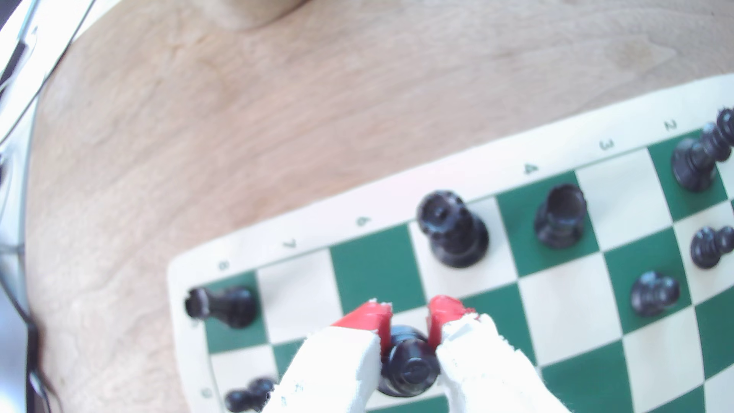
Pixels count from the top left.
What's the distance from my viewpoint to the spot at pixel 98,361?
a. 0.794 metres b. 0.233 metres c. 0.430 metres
b
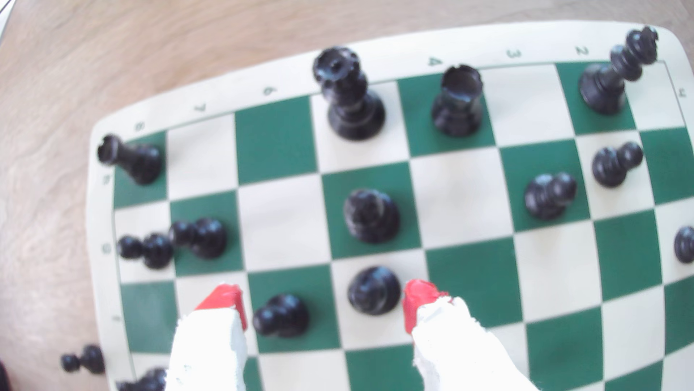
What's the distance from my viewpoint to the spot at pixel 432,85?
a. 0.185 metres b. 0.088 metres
a
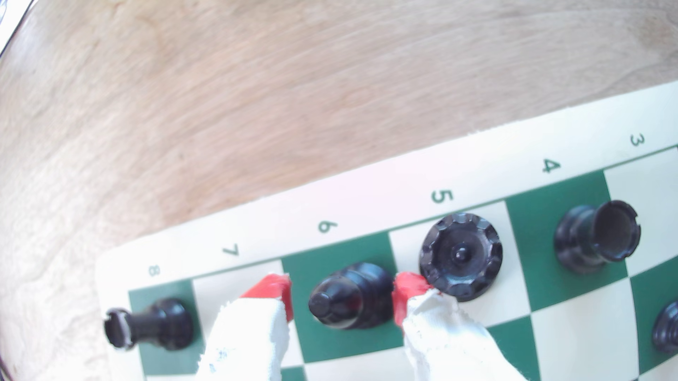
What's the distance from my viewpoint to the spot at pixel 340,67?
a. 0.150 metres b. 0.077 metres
a
